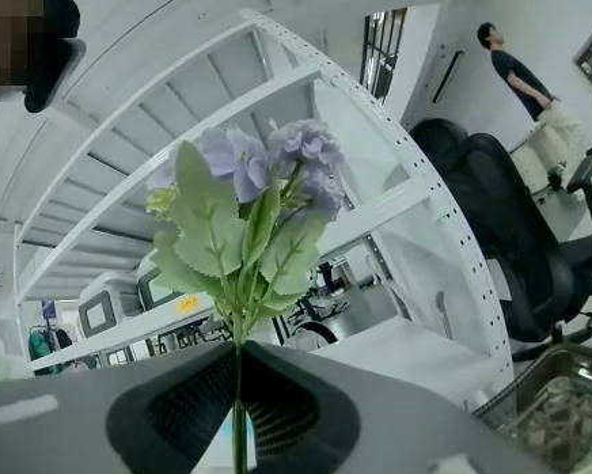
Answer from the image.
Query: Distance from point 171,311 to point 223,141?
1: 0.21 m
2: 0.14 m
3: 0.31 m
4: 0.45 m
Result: 4
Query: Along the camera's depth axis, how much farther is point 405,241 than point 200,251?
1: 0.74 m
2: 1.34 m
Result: 1
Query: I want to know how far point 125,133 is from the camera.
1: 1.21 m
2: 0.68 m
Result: 2
